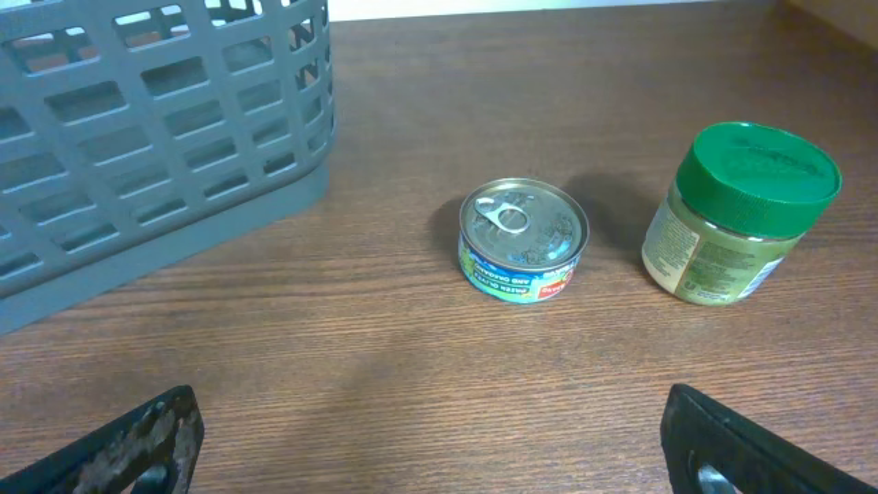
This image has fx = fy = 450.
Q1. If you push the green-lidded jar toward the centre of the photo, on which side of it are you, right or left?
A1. right

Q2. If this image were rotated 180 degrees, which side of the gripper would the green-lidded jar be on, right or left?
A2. left

